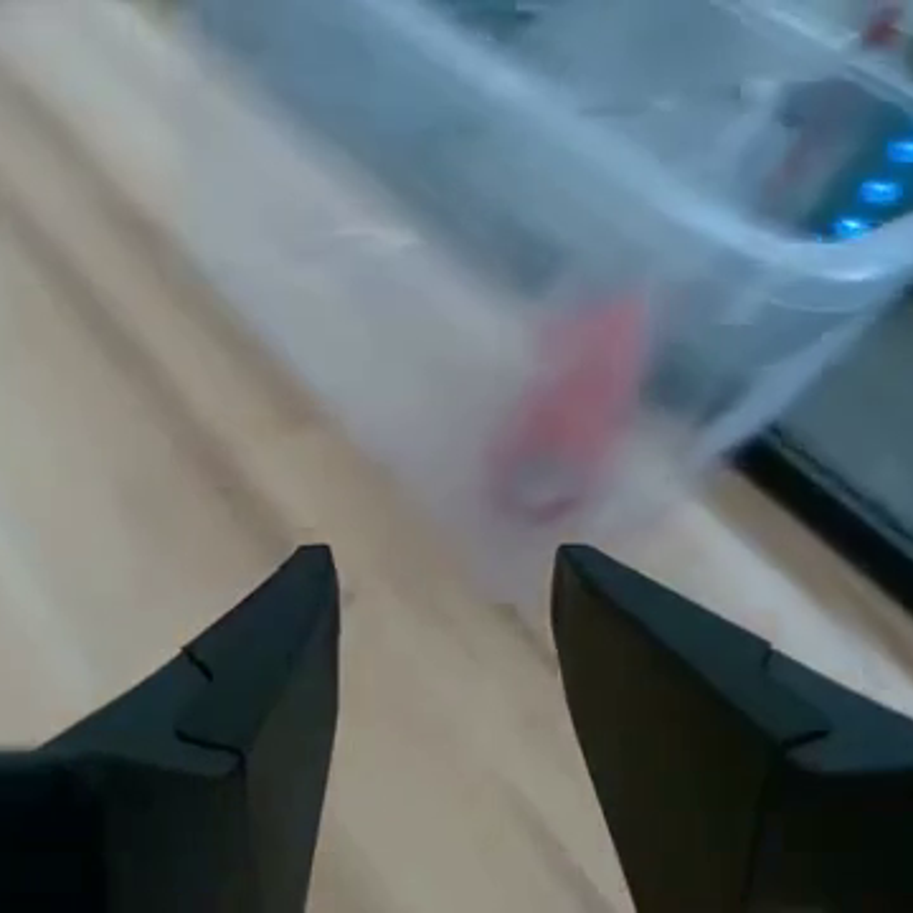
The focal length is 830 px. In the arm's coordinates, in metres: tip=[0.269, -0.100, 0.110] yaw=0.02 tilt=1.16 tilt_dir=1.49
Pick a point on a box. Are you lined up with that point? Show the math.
Box: at (655, 229)
Going straight down, the gripper lands at: (304, 897)
Gap right in the image ≈ 0.047 m
Gap up in the image ≈ 0.090 m
Image right, in the arm's axes = (cos(yaw), sin(yaw)) = (cos(0.02), sin(0.02)) = (1.000, 0.020)
Image up, in the arm's axes = (-sin(yaw), cos(yaw)) = (-0.020, 1.000)
Move = gap right · image right + gap up · image up = 0.047 · (1.000, 0.020) + 0.090 · (-0.020, 1.000) = (0.045, 0.091) m
Goal = tip + move = (0.269, -0.100) + (0.045, 0.091) = (0.314, -0.009) m
Distance to move = √(0.045² + 0.091²) = 0.102 m
Lined up (within 0.02 m)? 0.102 ≥ 0.02, so no
